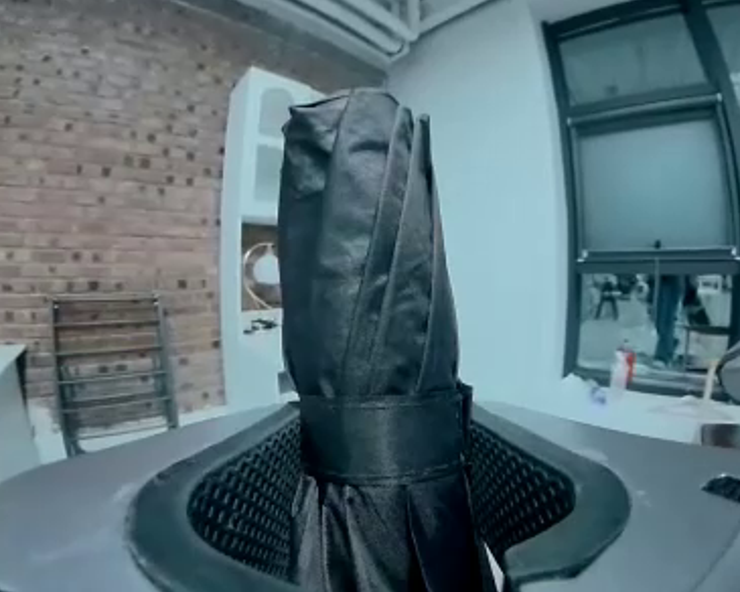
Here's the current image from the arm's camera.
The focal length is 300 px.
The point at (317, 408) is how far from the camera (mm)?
I'd estimate 77 millimeters.

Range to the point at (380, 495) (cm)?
Close to 7.4 centimeters.

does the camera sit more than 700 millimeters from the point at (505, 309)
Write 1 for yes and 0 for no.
1

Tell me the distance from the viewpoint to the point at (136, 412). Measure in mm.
Somewhere near 1125 millimeters.

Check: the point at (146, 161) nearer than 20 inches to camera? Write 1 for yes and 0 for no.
0

